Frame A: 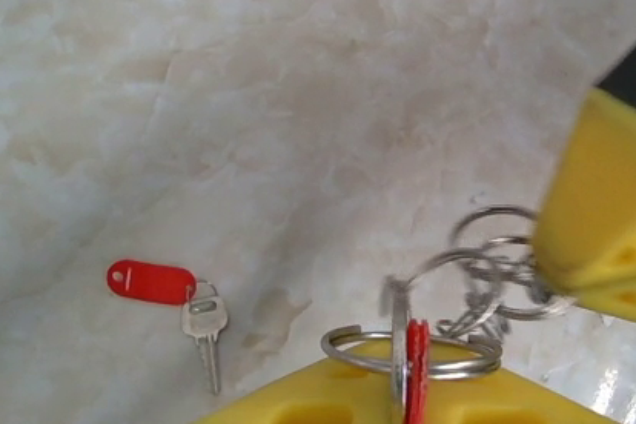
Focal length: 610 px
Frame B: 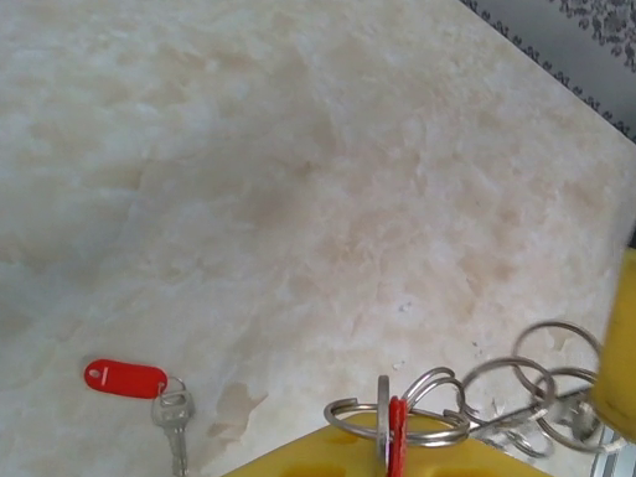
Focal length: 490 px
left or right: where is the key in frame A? Left.
